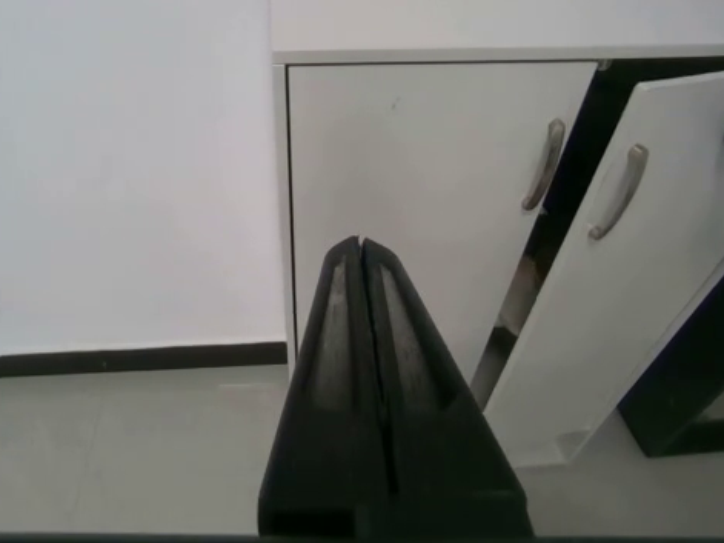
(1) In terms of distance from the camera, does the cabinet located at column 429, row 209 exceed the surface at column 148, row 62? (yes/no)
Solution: no
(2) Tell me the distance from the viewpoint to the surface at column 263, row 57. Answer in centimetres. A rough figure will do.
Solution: 65 cm
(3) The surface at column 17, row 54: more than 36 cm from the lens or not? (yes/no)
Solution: yes
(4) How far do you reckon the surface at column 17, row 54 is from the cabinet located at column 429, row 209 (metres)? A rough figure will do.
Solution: 0.57 m
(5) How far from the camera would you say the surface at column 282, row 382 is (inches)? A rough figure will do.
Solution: 43 in
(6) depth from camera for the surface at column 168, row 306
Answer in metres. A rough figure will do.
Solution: 0.96 m
